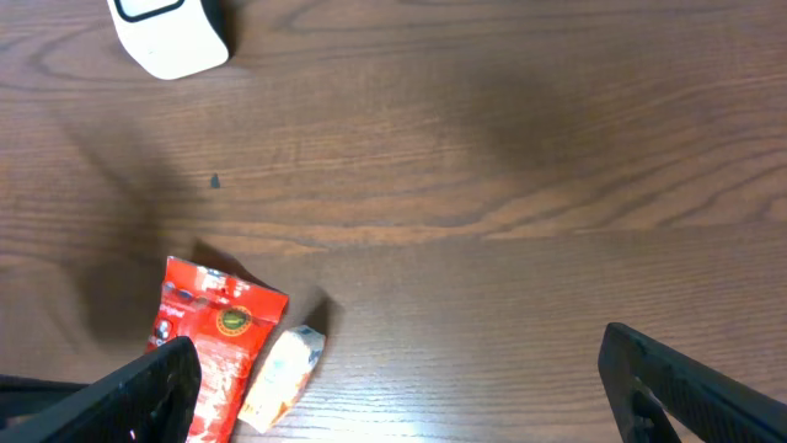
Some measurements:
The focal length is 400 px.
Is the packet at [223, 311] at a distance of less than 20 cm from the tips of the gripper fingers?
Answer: no
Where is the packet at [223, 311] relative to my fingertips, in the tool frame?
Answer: 14.7 cm left, 14.5 cm down and 20.9 cm forward
